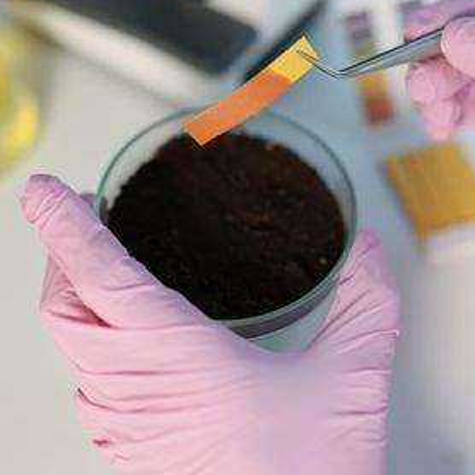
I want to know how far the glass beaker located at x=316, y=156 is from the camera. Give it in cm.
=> 38.3 centimeters
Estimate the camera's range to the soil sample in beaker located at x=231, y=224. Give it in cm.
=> 36.0 centimeters
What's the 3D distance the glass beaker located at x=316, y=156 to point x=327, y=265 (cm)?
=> 5.1 centimeters
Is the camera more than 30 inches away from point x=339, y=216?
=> no
